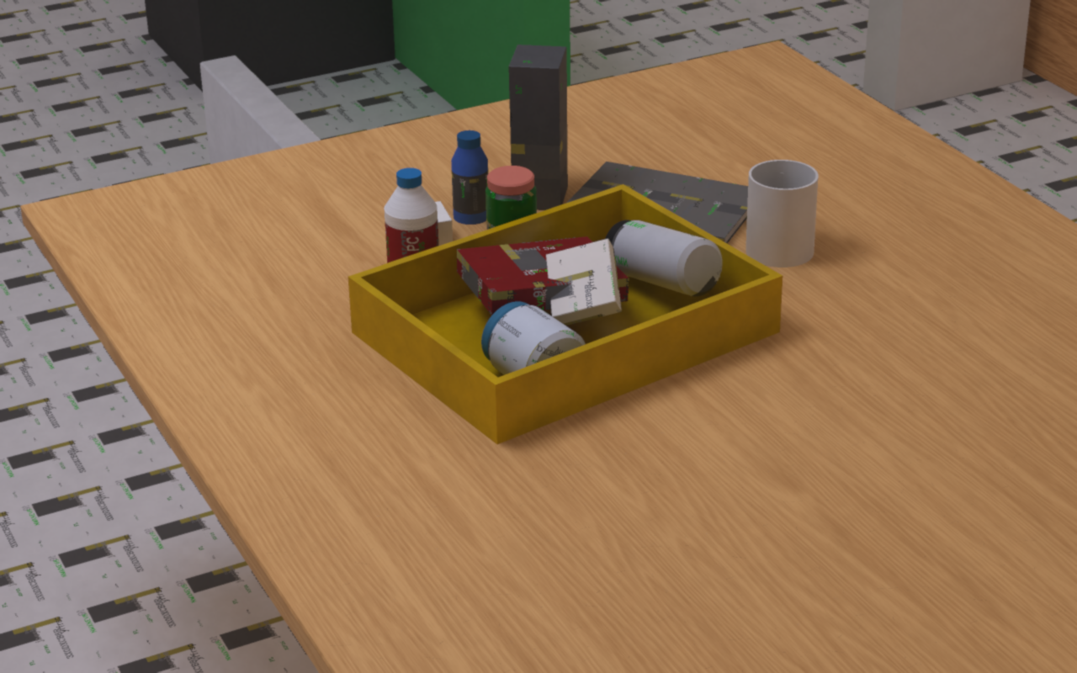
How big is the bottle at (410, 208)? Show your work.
Actual span ≈ 10.2 cm
Opposite edges: (408, 167), (413, 253)
Span in the image = √((413 - 408)² + (253 - 167)²) = 86 px
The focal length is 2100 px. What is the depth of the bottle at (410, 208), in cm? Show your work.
Distance = focal length · actual span / span in the image = 2100 · 10.2 / 86 = 249.1 cm
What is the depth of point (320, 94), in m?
4.775
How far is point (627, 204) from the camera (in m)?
2.613
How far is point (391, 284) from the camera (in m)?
2.456
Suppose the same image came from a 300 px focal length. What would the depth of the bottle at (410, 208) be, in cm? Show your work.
Distance = focal length · actual span / span in the image = 300 · 10.2 / 86 = 35.6 cm
